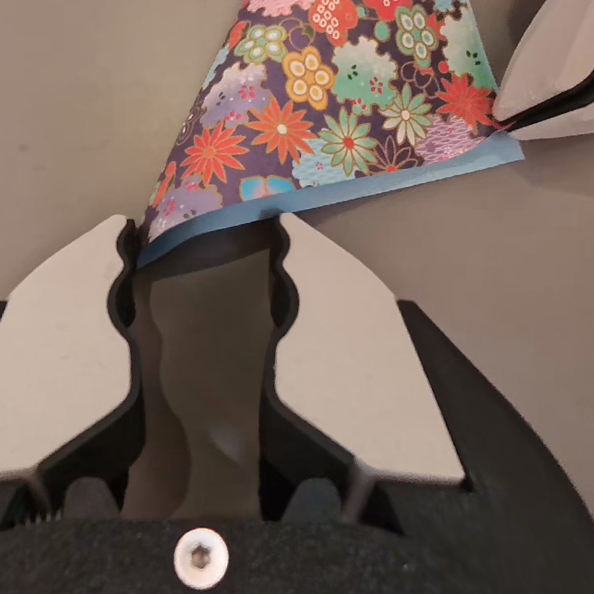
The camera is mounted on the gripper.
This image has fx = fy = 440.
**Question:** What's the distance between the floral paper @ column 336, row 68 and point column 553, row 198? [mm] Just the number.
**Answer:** 85

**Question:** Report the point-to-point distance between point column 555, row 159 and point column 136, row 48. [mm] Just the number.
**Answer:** 148

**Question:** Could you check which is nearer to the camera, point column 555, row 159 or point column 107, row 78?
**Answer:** point column 107, row 78

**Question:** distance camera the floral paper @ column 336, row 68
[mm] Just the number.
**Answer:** 136

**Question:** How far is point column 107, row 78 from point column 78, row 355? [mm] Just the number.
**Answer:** 111

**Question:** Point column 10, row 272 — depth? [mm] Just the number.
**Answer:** 129

